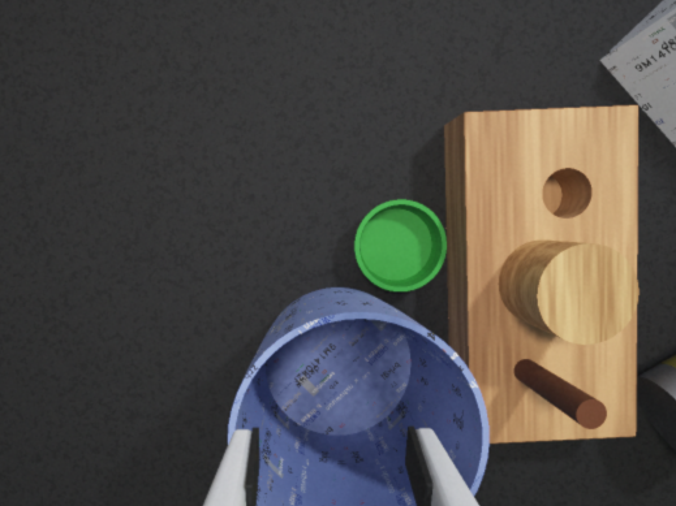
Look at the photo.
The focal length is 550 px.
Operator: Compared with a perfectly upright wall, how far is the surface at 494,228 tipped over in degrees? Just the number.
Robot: 90
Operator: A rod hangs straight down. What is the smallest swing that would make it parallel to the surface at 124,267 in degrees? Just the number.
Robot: 90
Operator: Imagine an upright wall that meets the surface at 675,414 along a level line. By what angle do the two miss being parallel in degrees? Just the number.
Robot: 0
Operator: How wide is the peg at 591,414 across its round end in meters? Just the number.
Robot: 0.013
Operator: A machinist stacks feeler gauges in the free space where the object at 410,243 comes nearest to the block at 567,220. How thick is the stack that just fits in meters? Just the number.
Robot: 0.006
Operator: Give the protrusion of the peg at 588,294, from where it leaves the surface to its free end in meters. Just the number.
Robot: 0.048
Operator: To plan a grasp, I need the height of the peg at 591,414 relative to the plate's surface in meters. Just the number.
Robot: 0.068
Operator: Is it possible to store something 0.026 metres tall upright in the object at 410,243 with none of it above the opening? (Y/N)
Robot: N
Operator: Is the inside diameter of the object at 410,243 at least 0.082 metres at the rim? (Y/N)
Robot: N
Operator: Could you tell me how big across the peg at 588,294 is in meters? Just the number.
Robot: 0.046
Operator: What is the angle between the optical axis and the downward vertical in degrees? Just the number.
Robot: 5
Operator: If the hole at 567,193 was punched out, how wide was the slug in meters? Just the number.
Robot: 0.027
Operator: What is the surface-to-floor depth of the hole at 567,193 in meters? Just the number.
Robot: 0.034
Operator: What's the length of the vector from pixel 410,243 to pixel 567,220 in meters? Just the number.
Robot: 0.085
